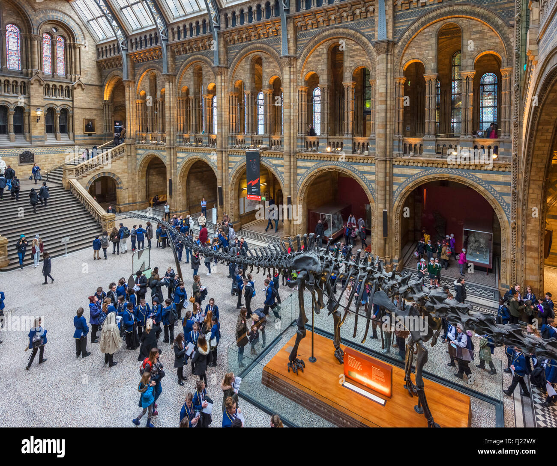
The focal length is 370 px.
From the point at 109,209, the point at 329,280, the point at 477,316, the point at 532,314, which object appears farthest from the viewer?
the point at 109,209

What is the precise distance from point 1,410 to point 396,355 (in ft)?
29.3

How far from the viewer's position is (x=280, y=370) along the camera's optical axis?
8359mm

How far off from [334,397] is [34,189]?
830 inches

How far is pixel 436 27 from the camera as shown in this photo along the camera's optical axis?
49.0 feet

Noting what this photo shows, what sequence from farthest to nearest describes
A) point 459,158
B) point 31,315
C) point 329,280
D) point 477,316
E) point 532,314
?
point 459,158, point 31,315, point 532,314, point 329,280, point 477,316

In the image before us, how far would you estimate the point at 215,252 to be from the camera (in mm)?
11953

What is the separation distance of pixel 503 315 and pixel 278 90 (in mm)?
20169

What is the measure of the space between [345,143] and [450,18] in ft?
21.0

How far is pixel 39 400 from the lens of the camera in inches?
321

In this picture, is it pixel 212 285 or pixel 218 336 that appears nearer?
pixel 218 336

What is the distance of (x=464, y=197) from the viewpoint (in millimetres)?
18797

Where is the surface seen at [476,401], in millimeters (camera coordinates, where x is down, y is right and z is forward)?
(3598, 4234, 7922)

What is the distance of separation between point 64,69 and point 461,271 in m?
30.9

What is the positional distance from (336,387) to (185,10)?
24130 mm

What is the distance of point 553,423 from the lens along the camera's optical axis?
7.36 meters

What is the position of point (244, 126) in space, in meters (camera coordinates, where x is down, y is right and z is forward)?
(-7.48, -2.42, 26.00)

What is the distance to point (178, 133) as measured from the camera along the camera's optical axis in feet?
83.7

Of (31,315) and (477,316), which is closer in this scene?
(477,316)

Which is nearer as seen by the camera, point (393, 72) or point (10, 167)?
point (393, 72)

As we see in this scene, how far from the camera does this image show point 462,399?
7.33 meters

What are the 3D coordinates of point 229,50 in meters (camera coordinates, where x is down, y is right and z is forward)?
(-10.82, -2.93, 21.97)

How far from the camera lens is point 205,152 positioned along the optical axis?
23.9 meters
